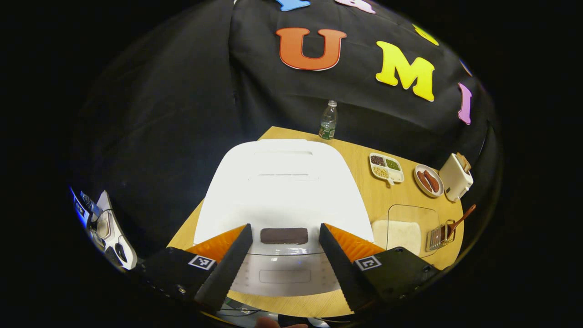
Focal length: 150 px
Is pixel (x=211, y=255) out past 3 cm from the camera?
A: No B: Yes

B

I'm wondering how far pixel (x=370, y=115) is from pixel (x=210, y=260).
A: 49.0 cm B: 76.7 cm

B

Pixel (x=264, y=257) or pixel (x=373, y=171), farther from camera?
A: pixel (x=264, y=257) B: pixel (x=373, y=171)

B

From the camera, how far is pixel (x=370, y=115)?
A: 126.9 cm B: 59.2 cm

B

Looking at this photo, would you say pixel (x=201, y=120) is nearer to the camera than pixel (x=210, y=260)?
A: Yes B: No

B

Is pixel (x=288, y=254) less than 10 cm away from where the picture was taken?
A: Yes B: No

B

